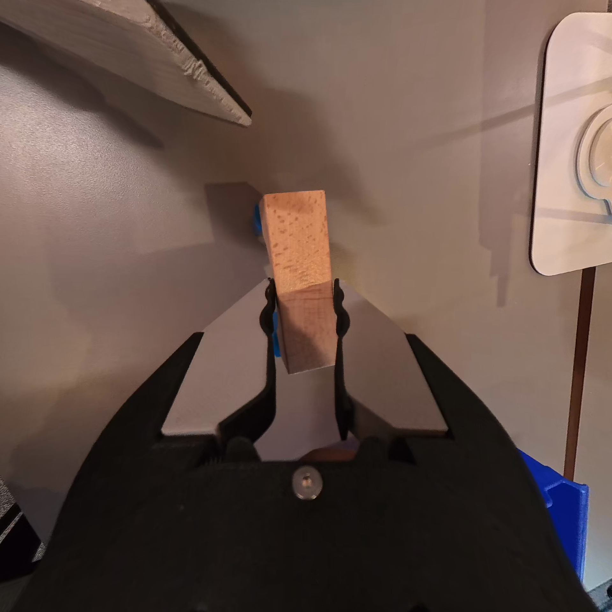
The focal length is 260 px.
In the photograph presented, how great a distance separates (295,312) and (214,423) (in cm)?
7.4

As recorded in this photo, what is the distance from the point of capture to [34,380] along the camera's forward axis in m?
0.190

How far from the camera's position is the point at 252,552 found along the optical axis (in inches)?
1.62

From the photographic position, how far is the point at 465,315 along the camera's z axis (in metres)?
0.268

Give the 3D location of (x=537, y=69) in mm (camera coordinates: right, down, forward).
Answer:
(205, -209, 227)

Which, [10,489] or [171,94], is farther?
[10,489]

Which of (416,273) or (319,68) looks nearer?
(319,68)

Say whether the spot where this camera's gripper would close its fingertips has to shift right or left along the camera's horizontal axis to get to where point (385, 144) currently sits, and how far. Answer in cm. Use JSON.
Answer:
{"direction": "right", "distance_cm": 6.6}

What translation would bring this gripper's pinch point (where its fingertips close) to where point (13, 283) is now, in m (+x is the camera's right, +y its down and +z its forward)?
(-0.198, -0.001, 0.022)

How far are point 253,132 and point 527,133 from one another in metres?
0.251

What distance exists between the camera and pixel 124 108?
0.169 meters

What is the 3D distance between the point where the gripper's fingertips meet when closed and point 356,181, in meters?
0.115

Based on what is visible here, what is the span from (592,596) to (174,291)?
3.910 metres

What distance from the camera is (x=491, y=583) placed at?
0.039 metres

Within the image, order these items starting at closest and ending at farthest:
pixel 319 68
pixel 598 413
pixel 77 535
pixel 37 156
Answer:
pixel 77 535 → pixel 37 156 → pixel 319 68 → pixel 598 413

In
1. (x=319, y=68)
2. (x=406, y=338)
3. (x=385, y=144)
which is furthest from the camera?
(x=385, y=144)

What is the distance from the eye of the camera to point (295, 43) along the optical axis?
182mm

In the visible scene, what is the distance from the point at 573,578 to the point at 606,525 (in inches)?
26.53

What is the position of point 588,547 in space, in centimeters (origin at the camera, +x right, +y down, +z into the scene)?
(47.0, 40.1, 42.7)

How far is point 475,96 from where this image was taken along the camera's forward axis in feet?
0.720

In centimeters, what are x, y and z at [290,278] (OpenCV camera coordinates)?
(-0.7, -1.4, 12.6)

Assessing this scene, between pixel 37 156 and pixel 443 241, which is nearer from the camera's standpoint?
pixel 37 156

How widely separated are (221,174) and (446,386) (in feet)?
0.642

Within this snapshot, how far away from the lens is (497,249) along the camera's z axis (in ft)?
0.849

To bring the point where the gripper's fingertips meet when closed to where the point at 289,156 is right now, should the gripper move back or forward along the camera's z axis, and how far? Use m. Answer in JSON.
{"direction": "forward", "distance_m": 0.044}

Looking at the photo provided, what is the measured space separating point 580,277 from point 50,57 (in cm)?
50.0

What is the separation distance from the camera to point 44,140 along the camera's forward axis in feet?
0.533
